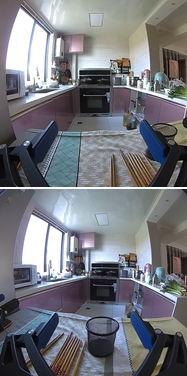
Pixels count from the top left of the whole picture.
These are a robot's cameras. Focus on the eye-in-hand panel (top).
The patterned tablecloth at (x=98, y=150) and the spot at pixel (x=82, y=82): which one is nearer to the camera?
patterned tablecloth at (x=98, y=150)
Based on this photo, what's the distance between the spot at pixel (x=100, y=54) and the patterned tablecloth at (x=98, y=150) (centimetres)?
293.3
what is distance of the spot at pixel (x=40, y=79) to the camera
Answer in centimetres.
164.4
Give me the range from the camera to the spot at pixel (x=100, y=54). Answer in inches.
113.8
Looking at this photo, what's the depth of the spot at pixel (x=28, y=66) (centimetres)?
149.6
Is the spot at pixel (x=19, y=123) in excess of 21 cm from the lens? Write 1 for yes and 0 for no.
1
